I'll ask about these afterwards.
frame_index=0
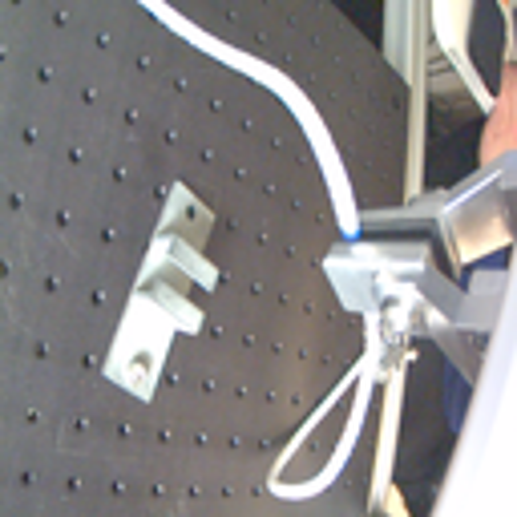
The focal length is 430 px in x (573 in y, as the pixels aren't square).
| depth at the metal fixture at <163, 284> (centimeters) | 20.0 |
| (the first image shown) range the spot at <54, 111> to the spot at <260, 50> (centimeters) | 14.0 |
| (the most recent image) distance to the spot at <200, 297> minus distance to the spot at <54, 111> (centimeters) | 5.4 |
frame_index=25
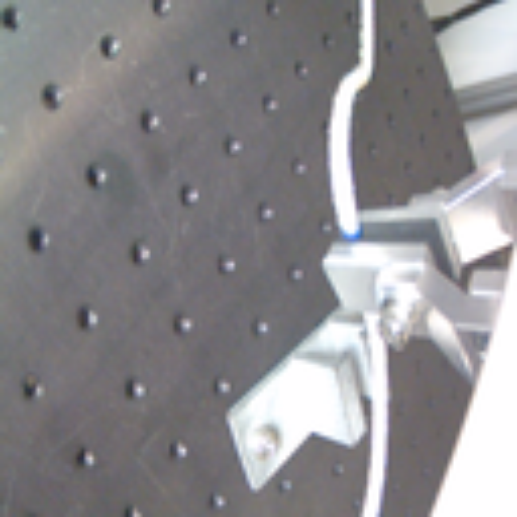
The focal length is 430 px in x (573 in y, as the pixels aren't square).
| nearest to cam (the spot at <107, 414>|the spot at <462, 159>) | spot at <107, 414> |
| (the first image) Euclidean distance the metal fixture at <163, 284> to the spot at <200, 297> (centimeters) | 4.7 |
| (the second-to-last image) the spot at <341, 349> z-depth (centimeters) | 32.4 |
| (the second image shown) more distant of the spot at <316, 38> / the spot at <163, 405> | spot at <316, 38> |
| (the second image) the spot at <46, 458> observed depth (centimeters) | 12.1 |
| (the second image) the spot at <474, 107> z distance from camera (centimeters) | 88.8 |
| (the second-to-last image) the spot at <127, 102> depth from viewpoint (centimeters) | 21.6 |
